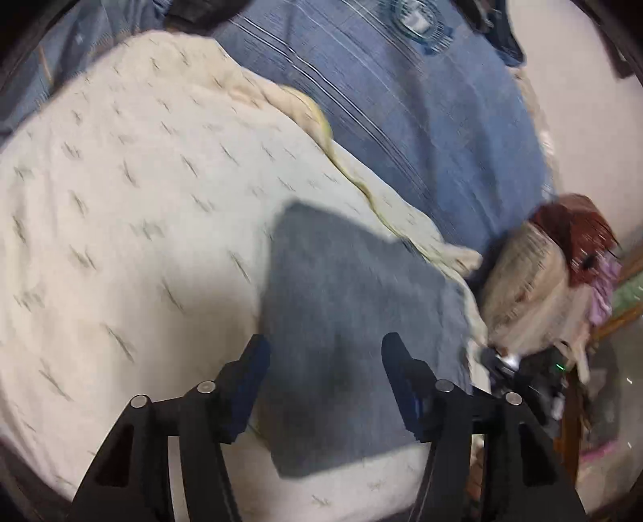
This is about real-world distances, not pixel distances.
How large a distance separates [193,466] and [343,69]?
1.304ft

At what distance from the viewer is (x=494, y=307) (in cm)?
47.8

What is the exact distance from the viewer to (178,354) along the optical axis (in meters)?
0.118

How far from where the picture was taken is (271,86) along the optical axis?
25.7cm

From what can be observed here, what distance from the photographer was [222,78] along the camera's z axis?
0.218 metres

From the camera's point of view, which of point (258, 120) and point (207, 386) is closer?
point (207, 386)

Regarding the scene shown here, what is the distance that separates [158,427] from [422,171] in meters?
0.433

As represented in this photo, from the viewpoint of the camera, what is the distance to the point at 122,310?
0.103 metres

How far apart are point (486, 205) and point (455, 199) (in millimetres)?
85

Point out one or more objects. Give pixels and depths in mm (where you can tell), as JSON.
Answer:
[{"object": "blue striped sheet", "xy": [402, 100], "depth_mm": 290}, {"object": "gray pants", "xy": [353, 321]}, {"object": "cream blanket", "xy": [120, 201], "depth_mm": 121}]

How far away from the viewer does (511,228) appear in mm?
441

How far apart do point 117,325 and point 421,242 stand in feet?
1.427

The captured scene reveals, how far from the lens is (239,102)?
24.4 centimetres

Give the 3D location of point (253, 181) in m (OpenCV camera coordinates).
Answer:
(-0.065, -0.085, 0.215)

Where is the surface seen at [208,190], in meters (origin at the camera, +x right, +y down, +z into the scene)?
(-0.091, -0.065, 0.176)

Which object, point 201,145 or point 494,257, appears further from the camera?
point 494,257

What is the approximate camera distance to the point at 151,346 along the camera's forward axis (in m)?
0.109

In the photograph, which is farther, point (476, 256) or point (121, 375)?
point (476, 256)
